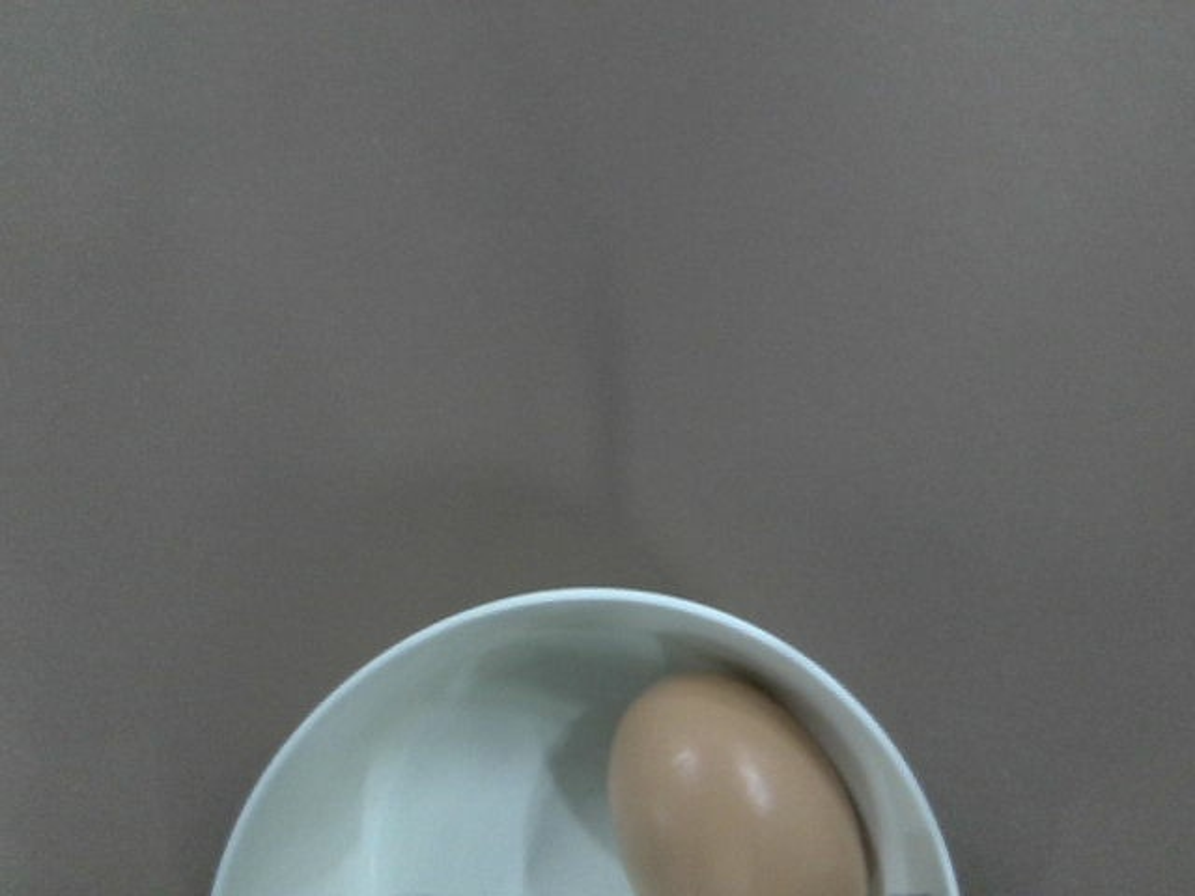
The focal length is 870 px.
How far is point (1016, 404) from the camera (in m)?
0.189
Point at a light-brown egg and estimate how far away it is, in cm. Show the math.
Position in the image: (738, 794)
Edges: (609, 785), (843, 785)
Size in pixels = 843 - 609 = 234 px
Physical size: about 4.1 cm
Depth = focal length * physical size / size in pixels = 870 * 4.1 / 234 = 15.2 cm
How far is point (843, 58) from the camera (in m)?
0.195
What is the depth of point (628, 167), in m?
0.192
